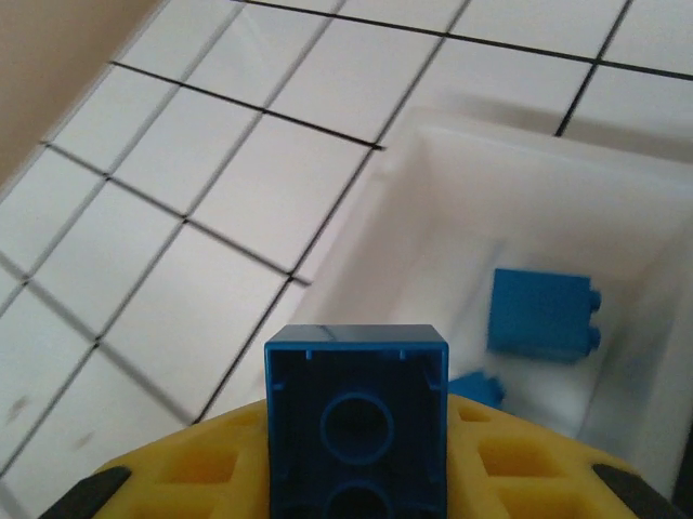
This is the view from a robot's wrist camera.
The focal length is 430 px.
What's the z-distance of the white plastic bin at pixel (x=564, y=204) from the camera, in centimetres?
16.7cm

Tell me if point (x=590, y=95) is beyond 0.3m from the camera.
no

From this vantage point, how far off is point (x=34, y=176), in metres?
0.375m

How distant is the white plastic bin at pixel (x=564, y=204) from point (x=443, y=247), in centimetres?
7.6cm

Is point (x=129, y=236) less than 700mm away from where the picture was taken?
yes

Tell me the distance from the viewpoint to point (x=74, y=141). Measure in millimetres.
379mm

